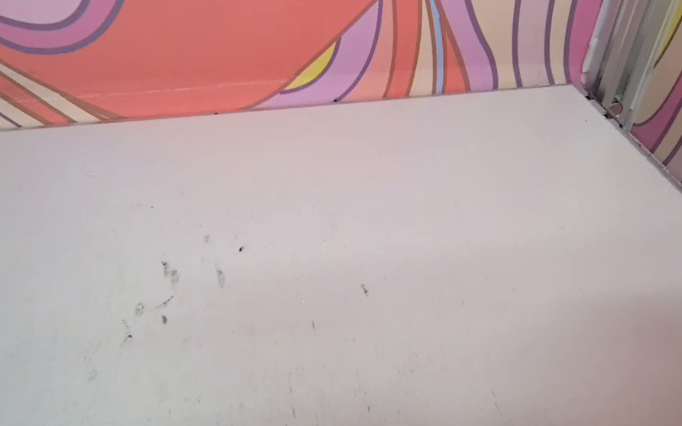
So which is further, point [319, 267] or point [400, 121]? Point [400, 121].
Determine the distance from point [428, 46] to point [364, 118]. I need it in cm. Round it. 9 centimeters.
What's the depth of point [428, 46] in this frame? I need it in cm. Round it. 43 centimeters.
